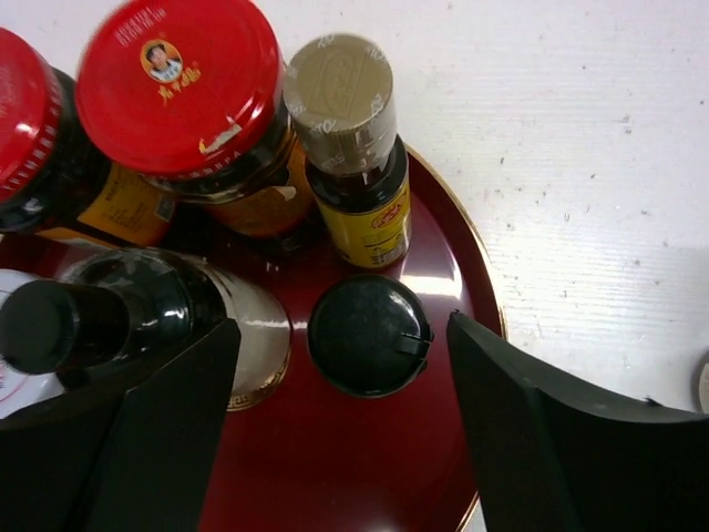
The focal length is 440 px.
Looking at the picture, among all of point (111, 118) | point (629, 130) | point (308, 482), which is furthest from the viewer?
point (629, 130)

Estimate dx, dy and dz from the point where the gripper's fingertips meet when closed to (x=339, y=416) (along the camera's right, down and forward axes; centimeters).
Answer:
(-0.4, 6.1, 9.1)

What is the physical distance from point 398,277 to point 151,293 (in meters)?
0.14

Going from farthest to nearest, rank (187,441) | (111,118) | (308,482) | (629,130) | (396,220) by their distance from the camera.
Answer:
(629,130) → (308,482) → (396,220) → (111,118) → (187,441)

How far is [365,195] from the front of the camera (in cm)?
14.6

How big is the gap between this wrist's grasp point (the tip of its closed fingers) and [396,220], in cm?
5.2

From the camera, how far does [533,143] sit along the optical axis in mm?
260

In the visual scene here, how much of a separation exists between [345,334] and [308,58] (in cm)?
8.2

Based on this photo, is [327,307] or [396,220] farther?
[396,220]

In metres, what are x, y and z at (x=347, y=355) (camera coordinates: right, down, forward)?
(-0.003, 0.028, 0.141)

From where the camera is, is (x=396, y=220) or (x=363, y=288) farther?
(x=396, y=220)

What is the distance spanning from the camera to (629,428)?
0.05 metres

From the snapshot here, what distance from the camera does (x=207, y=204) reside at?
0.17 meters

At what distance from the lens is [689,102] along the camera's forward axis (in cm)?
25.6

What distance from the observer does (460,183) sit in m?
0.26

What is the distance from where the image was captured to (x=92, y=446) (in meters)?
0.07

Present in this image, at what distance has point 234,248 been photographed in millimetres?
263

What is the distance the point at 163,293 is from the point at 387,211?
0.08 m

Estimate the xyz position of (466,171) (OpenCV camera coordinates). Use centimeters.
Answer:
(6.6, -5.9, 26.1)

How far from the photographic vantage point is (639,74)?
0.26m

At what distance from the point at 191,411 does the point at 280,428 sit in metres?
0.14

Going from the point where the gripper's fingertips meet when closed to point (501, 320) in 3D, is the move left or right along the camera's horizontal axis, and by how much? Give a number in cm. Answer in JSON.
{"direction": "right", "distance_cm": 7.7}

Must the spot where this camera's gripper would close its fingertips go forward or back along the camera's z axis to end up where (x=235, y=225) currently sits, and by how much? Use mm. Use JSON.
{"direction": "forward", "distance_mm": 51}

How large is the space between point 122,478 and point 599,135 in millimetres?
285

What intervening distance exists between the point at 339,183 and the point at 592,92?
0.21m

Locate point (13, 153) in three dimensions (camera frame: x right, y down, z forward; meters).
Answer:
(-0.106, -0.036, 0.134)
